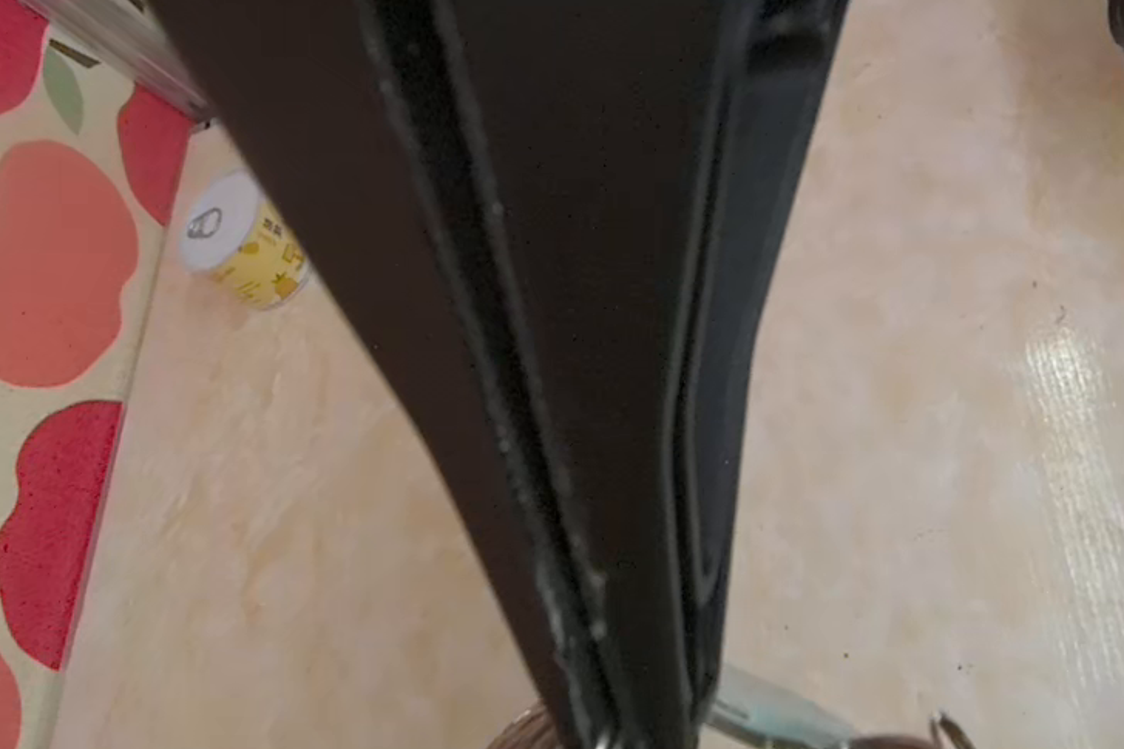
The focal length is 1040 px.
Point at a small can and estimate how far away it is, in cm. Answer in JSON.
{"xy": [240, 244], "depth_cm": 70.4}
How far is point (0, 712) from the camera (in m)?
0.697
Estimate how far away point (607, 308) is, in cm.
7.6
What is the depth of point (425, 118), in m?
0.076
